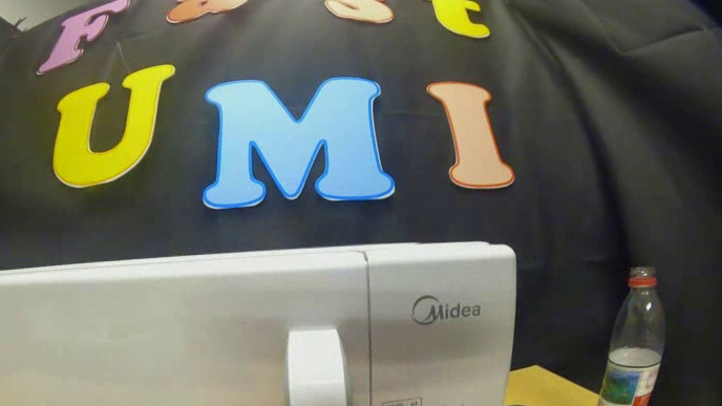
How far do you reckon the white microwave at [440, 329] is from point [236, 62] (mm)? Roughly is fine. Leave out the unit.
751

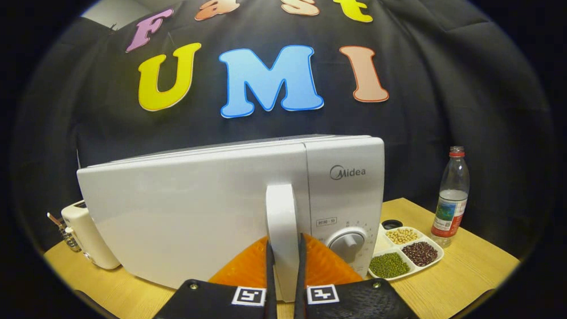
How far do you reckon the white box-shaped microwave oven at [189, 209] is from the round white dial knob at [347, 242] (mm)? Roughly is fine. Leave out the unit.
132

